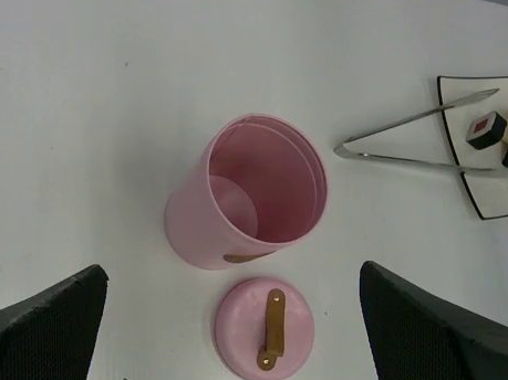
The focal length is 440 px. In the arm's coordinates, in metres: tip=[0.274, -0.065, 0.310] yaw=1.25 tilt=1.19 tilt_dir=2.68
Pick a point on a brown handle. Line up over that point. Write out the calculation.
Brown handle: at (275, 344)
Where the gripper would land: (134, 321)
Error right in the picture ≈ 0.136 m
Error up in the picture ≈ -0.023 m
Picture right, in the arm's axes = (cos(yaw), sin(yaw)) = (cos(1.25), sin(1.25)) = (0.315, 0.949)
Picture up, in the arm's axes = (-sin(yaw), cos(yaw)) = (-0.949, 0.315)
Move = error right × picture right + error up × picture up = 0.136 × (0.315, 0.949) + (-0.023) × (-0.949, 0.315) = (0.065, 0.122) m
Target = tip + move = (0.274, -0.065) + (0.065, 0.122) = (0.339, 0.057) m
Length of the move = √(0.065² + 0.122²) = 0.138 m
Lined up already (within 0.02 m)? 0.138 ≥ 0.02, so no
